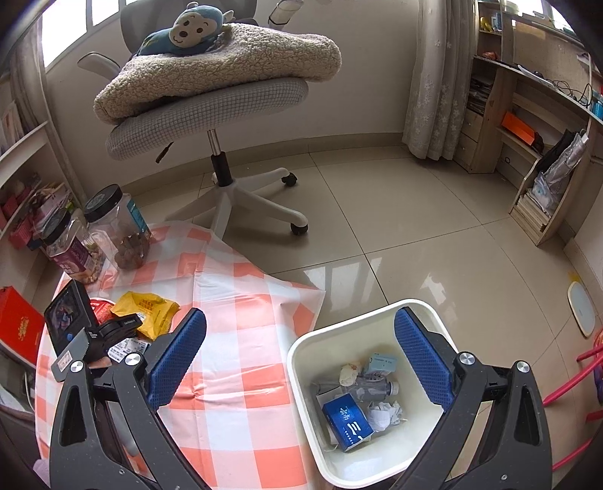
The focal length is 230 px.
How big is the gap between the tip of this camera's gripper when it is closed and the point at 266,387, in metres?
0.189

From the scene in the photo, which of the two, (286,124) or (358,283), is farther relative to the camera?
(286,124)

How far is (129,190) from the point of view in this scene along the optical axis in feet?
3.587

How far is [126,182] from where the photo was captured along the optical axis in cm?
105.5

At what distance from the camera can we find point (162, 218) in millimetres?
944

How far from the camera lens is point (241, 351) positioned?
283mm

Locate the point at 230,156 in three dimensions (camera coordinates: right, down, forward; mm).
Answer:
(-391, -488, 1161)

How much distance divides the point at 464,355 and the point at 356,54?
1.310 meters

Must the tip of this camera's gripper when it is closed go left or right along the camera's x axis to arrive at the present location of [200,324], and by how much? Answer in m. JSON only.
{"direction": "left", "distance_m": 0.052}

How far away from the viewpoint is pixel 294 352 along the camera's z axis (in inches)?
10.96

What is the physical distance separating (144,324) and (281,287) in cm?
24.0

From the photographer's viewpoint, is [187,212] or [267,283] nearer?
[267,283]

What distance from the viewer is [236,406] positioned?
230 mm

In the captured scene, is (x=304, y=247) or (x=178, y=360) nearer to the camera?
(x=178, y=360)

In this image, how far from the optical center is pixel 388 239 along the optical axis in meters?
0.759

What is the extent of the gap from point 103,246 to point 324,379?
1.747ft

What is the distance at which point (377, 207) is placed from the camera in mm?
879

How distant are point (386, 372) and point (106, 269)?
2.121 ft

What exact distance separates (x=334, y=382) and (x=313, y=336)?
0.221m

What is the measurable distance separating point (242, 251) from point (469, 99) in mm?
1403

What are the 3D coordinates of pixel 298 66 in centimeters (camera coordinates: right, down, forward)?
(-0.6, -37.1, 37.6)

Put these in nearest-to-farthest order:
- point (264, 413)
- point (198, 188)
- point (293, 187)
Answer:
point (264, 413), point (293, 187), point (198, 188)

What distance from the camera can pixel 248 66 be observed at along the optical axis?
33.0cm

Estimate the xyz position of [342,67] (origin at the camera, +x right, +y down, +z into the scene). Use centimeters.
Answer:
(20.6, -90.8, 90.7)

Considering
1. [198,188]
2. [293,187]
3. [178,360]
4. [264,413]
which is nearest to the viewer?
[178,360]

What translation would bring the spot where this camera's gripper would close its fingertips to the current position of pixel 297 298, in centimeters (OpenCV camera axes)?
(-0.7, 5.0, 25.1)

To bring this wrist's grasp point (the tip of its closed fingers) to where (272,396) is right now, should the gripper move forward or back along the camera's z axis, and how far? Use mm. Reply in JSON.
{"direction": "forward", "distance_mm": 111}
